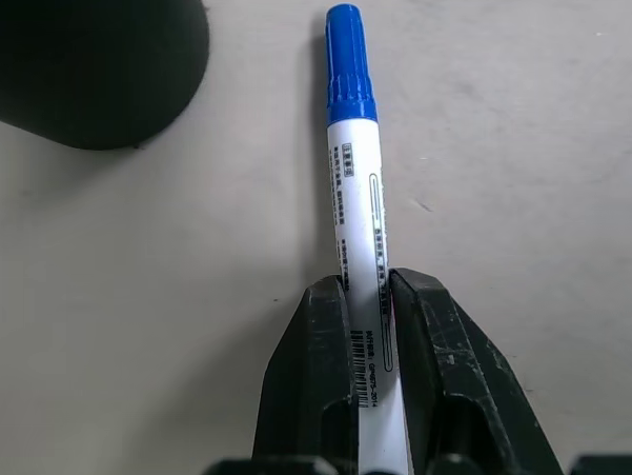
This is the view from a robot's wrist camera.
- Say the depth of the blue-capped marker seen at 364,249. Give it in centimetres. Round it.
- approx. 10 cm
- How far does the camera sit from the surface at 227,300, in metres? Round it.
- approx. 0.11 m
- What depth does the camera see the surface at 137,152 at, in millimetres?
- approx. 116 mm
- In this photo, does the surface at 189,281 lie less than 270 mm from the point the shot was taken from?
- yes
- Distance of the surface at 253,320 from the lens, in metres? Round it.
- approx. 0.11 m
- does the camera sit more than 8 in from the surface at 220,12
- no
